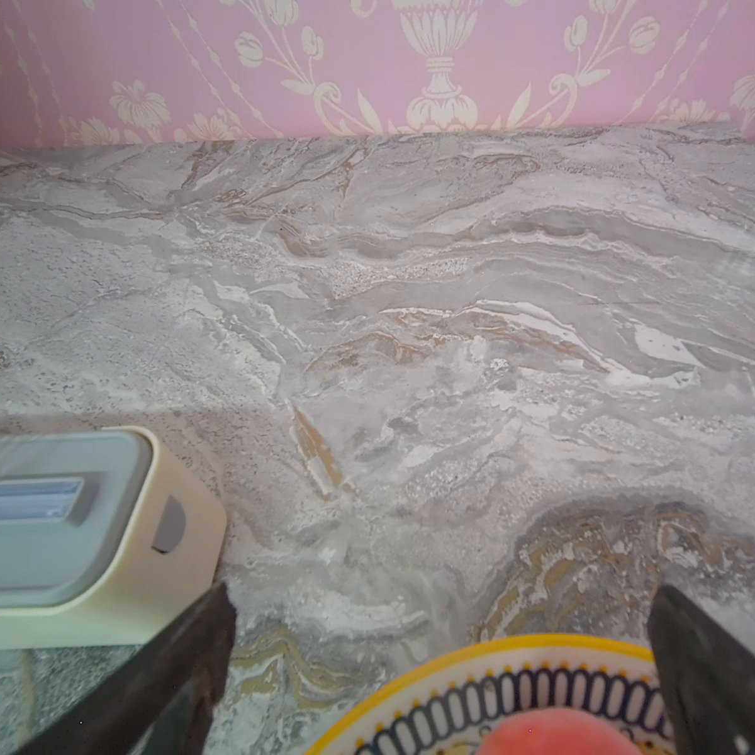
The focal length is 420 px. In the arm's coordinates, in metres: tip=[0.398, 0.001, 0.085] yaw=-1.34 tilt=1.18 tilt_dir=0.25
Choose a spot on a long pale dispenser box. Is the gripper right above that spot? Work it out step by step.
Long pale dispenser box: at (9, 541)
Going straight down, the gripper lands at: (442, 647)
Error right in the picture ≈ -0.122 m
Error up in the picture ≈ 0.018 m
Picture right, in the arm's axes = (cos(yaw), sin(yaw)) = (cos(-1.34), sin(-1.34)) = (0.229, -0.973)
Picture up, in the arm's axes = (-sin(yaw), cos(yaw)) = (0.973, 0.229)
Move = error right * picture right + error up * picture up = -0.122 * (0.229, -0.973) + 0.018 * (0.973, 0.229) = (-0.010, 0.123) m
New position = tip + move = (0.398, 0.001) + (-0.010, 0.123) = (0.388, 0.124) m
Distance to move = sqrt((-0.010)^2 + 0.123^2) = 0.123 m
Lined up (within 0.02 m)? 0.123 >= 0.02, so no
